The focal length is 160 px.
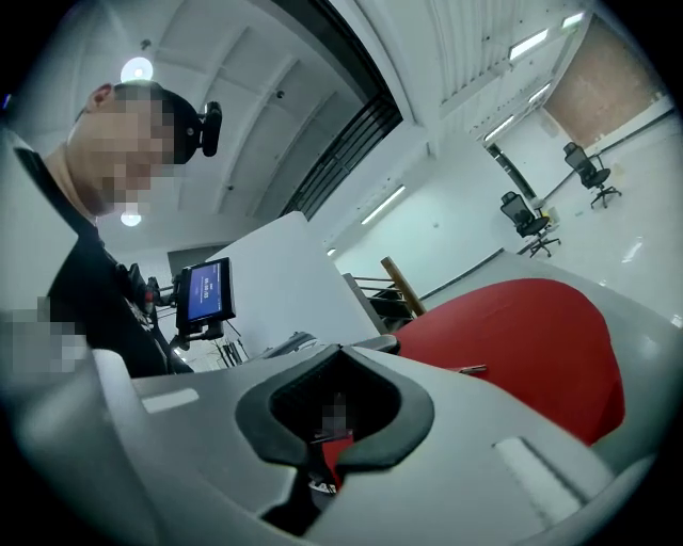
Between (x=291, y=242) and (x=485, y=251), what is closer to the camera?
(x=291, y=242)

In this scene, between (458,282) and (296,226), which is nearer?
(296,226)

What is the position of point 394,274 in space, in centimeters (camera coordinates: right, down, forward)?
(71.7, 8.3, 218.0)

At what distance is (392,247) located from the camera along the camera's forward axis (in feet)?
10.664

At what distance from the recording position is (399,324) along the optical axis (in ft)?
7.560

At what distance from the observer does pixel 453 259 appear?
271.0cm

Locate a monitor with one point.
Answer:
(202, 294)

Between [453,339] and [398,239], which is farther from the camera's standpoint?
[398,239]

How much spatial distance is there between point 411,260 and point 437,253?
0.521 meters

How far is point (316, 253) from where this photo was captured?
129.4 cm

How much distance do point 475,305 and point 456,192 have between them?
2.873m

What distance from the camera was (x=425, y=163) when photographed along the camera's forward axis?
257.9 cm

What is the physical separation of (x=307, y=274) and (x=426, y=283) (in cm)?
262.6

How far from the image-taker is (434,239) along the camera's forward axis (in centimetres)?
281.8

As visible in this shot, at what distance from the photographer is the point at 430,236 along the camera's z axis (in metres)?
2.843

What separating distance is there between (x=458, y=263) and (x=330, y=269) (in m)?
2.675

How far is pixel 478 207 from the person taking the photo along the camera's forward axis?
7.574 ft

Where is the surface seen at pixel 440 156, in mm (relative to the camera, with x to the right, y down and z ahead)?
(1839, -2124, 2410)
